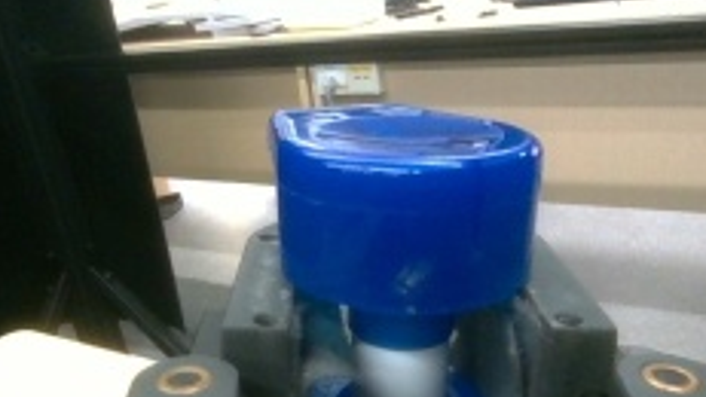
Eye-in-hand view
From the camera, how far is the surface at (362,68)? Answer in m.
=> Roughly 1.569 m
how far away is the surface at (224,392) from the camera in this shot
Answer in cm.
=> Roughly 6.8 cm
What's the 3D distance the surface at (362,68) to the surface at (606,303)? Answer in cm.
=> Roughly 84.5 cm
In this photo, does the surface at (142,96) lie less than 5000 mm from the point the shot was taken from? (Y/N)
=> Y
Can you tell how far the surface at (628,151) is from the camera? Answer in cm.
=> Roughly 139.2 cm
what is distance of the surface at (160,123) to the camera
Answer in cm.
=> Roughly 196.9 cm
